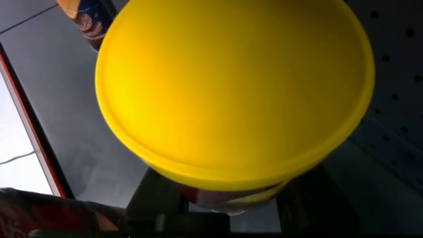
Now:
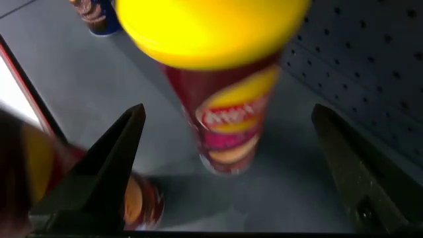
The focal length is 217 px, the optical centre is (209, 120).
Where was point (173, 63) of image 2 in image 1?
moved
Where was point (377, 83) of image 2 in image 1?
[407, 126]
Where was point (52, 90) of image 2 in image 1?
[49, 109]
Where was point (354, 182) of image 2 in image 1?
on the gripper
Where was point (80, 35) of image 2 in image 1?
[83, 50]
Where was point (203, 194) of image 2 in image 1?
out of view
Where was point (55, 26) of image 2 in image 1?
[59, 40]
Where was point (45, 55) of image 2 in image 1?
[46, 70]
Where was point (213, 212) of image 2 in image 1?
out of view
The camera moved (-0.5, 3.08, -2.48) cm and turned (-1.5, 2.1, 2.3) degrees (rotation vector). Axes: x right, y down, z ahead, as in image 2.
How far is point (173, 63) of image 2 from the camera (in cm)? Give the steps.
Same point in image 1: it moved, so can't triangulate
Depth ~ 6.7 cm
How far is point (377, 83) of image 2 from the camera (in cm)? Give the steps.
Same point in image 1: (407, 126)
Lens distortion: small
Corrected for the turn = (407, 126) rotated by (1.5, -2.1, -2.3) degrees = (393, 113)
Parallax in y = 113 - 83 = 30 px
Pixels from centre = 113 - 120 = -7 px
Depth = (focal length * move down - pixels from centre * move ahead) / parallax = (217 * 3.08 - (-7) * (-2.48)) / 30 = (668.36 - 17.36) / 30 = 651 / 30 = 21.7 cm
